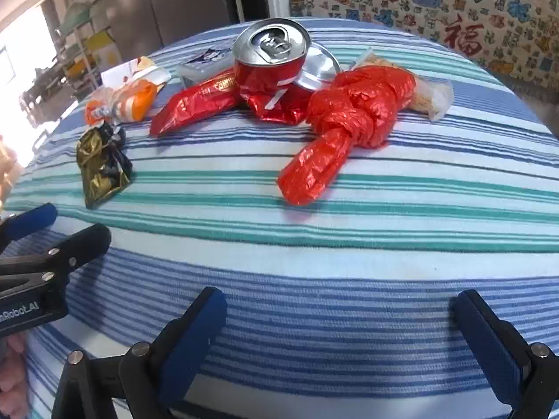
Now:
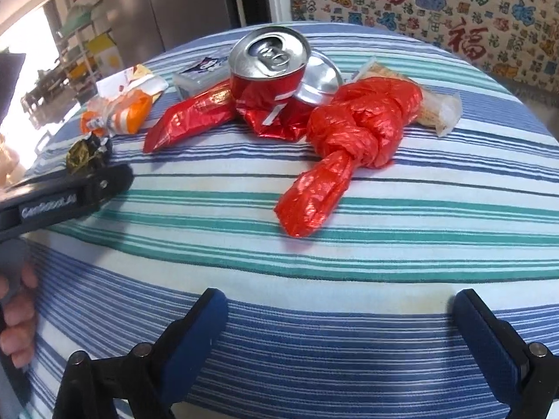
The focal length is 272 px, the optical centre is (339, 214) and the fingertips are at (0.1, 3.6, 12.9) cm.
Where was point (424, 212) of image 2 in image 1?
[418, 187]
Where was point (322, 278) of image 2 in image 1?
[321, 245]
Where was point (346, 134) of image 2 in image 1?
[344, 114]
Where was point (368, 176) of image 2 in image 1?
[364, 155]
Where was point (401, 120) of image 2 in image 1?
[396, 104]
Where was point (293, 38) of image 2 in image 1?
[294, 29]
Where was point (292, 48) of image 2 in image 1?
[294, 37]
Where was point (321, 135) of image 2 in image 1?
[320, 116]
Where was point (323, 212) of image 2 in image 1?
[322, 182]
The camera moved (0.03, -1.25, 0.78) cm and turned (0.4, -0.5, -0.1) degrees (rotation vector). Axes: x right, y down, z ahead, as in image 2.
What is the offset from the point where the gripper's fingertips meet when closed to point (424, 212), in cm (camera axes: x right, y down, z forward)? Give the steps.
Same point in image 1: (418, 187)
Lens distortion: small
With the camera's turn undone = (418, 187) rotated by (-0.4, 0.5, 0.1) degrees = (421, 189)
Disparity in y = 189 - 212 = -23 px
Pixels from centre = 189 - 214 = -25 px
Depth = (focal length · move down - pixels from centre · move ahead) / disparity = (272 · (-1.25) - (-25) · 0.78) / (-23) = (-340 - (-19.5)) / (-23) = -320.5 / (-23) = 13.9 cm
Right of the camera ≈ 4.5 cm
Down from the camera ≈ -0.1 cm
Offset = (right, down, depth) - fingertips = (4.5, -0.1, 13.9) - (0.1, 3.6, 12.9) = (4.4, -3.7, 1.0) cm
Between the fingers? no
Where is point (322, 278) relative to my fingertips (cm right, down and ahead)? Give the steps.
Same point in image 1: (321, 245)
Lens distortion: small
With the camera's turn undone = (321, 245) rotated by (-0.4, 0.5, 0.1) degrees = (323, 247)
Disparity in y = 247 - 278 = -31 px
Pixels from centre = 247 - 214 = 33 px
Depth = (focal length · move down - pixels from centre · move ahead) / disparity = (272 · (-1.25) - 33 · 0.78) / (-31) = (-340 - 25.74) / (-31) = -365.74 / (-31) = 11.8 cm
Right of the camera = (x - centre x) · depth / focal length = (322 - 339) · 11.8 / 272 = -0.7 cm
Down from the camera = (y - centre y) · depth / focal length = (278 - 214) · 11.8 / 272 = 2.8 cm
Offset = (right, down, depth) - fingertips = (-0.7, 2.8, 11.8) - (0.1, 3.6, 12.9) = (-0.8, -0.8, -1.1) cm
Between the fingers? maybe
